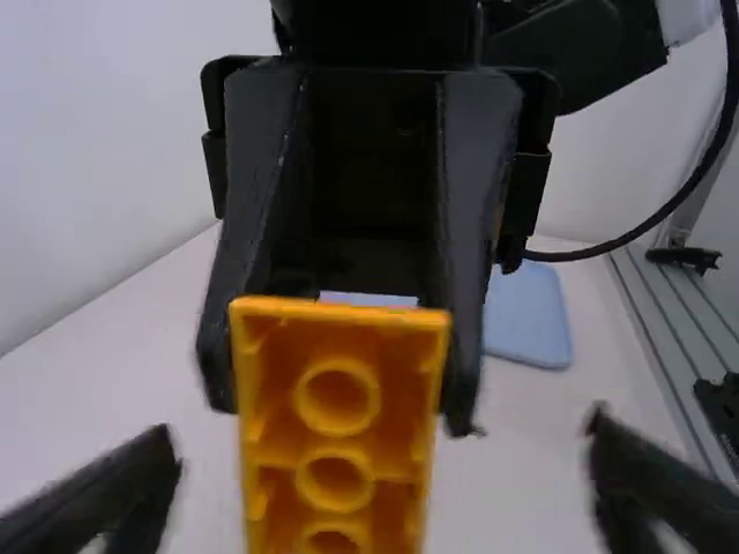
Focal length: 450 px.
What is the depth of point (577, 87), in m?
0.189
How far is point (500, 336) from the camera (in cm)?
55.9
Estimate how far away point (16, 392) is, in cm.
40.3
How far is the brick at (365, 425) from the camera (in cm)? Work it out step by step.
Physical size ≈ 3.0 cm
Opposite edges: (239, 425), (435, 425)
Size in pixels = 435 - 239 = 196 px
Depth = focal length · physical size / size in pixels = 450 · 3.0 / 196 = 6.9 cm
